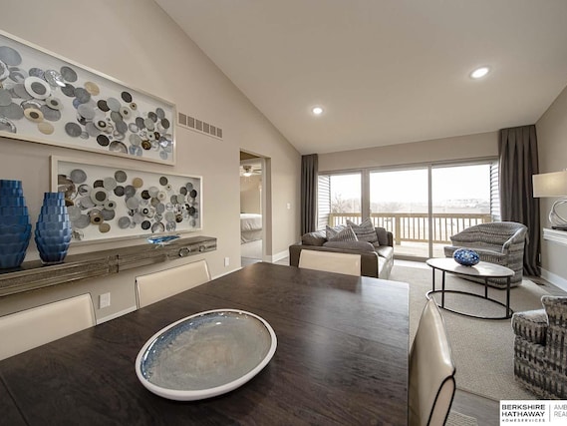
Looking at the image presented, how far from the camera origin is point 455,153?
4296mm

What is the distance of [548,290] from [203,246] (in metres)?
4.35

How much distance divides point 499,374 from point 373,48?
3.19 m

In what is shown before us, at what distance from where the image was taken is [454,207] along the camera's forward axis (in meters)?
4.47

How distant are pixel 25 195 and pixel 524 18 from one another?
4495mm

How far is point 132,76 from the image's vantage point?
233 centimetres

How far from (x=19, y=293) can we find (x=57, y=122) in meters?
1.29

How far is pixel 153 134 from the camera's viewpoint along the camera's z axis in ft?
8.15

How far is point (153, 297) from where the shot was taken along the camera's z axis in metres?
1.26

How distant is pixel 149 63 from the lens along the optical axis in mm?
2485

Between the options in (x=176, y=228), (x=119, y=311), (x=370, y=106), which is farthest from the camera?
(x=370, y=106)

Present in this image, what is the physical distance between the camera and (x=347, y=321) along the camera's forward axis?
916 millimetres

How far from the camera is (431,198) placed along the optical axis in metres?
4.56

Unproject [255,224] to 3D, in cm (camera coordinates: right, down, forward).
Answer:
(-73, 31, 605)

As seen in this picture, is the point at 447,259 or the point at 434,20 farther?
the point at 447,259

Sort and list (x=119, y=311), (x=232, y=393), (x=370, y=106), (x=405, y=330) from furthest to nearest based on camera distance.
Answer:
(x=370, y=106) → (x=119, y=311) → (x=405, y=330) → (x=232, y=393)

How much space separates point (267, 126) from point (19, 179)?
3.46 metres

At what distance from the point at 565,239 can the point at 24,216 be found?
489 centimetres

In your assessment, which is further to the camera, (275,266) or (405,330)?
(275,266)

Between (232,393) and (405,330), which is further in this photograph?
(405,330)

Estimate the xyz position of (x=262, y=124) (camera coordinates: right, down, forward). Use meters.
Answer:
(-0.39, -1.61, 4.25)

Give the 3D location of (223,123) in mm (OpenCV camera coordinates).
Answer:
(-879, -1309, 3399)

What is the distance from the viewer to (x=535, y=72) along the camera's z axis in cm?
280
